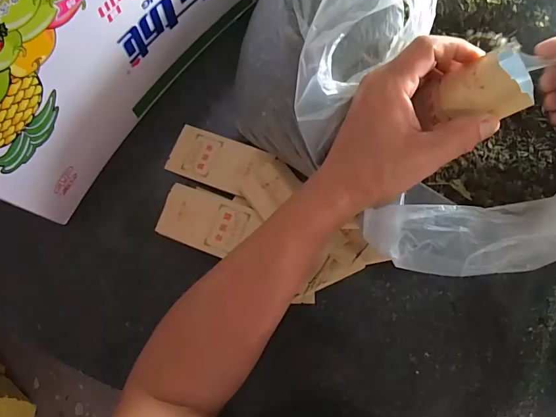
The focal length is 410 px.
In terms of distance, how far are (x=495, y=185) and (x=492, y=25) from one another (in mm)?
156

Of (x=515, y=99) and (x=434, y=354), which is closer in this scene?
(x=515, y=99)

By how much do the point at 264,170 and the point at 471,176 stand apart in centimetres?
19.1

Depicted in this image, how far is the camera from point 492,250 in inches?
9.23

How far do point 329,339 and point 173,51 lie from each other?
1.072 feet

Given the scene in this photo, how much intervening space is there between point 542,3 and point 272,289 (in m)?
0.34

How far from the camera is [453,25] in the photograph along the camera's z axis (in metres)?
0.32

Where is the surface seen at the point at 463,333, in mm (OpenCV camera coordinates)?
(177, 125, 354)

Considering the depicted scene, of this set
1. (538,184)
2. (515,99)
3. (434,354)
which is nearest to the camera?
(515,99)

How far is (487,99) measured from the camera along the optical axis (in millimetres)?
219

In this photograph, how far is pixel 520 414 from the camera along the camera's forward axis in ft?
1.07

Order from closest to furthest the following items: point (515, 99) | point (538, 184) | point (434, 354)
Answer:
point (515, 99), point (538, 184), point (434, 354)

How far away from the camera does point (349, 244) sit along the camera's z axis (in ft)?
1.14

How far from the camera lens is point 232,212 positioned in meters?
0.38

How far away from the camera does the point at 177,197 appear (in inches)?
15.29

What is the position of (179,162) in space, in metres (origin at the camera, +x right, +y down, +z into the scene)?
(-0.104, -0.047, 0.410)

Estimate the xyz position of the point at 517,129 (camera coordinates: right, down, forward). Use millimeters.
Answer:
(214, -76, 316)

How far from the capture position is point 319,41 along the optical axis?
276 mm

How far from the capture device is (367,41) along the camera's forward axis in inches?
11.03

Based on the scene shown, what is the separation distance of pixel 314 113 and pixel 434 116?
85 millimetres

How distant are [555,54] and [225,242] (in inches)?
12.61

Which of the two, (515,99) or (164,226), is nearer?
(515,99)

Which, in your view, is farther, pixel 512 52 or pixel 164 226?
pixel 164 226
